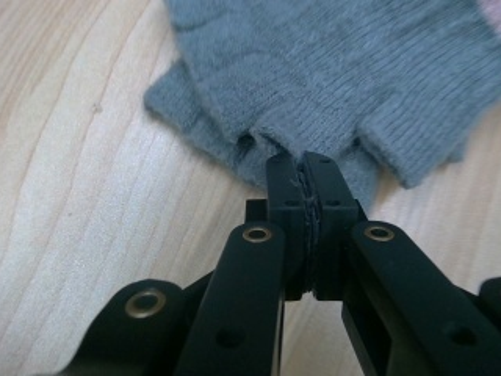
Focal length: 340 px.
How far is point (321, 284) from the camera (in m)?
0.084
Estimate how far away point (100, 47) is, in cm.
13.7
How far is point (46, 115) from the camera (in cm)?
12.8
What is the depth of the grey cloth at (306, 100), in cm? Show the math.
Actual size ≈ 12.9 cm
Edge pixels: (146, 100), (495, 100)
Apparent size = 495 - 146 = 349 px
Distance from the camera = focal length · actual size / apparent size = 340 · 12.9 / 349 = 12.6 cm
